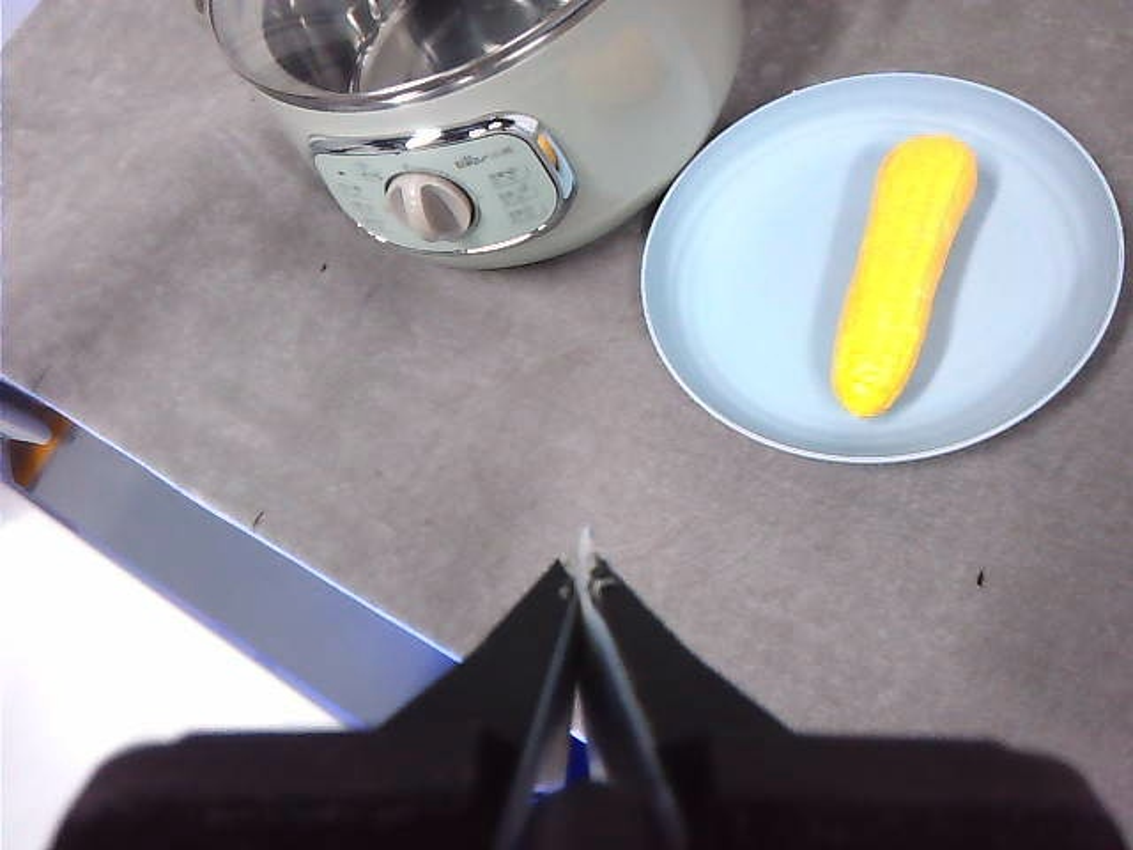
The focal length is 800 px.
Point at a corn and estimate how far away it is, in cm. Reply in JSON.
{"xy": [926, 177], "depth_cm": 34.3}
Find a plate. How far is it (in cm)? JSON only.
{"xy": [756, 229], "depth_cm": 40.2}
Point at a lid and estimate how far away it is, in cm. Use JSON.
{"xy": [321, 54], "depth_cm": 42.7}
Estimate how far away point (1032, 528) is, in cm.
31.5
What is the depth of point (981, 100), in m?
0.372
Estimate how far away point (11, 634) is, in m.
0.468
